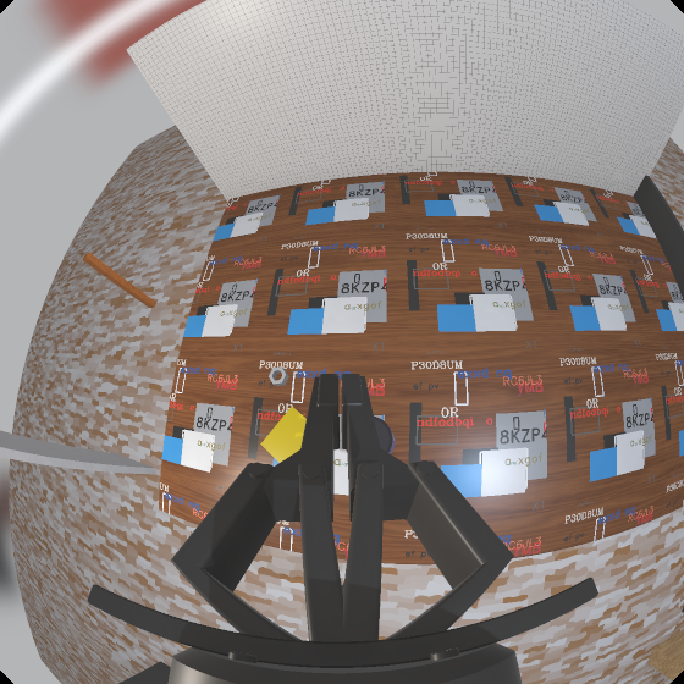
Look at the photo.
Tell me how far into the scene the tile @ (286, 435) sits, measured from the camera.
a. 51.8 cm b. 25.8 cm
a
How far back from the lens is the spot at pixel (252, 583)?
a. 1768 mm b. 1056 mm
b
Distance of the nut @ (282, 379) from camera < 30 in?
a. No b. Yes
b
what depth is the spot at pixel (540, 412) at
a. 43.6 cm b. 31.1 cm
a
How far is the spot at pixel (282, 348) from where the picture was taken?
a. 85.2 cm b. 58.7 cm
b
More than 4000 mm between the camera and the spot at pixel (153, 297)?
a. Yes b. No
b
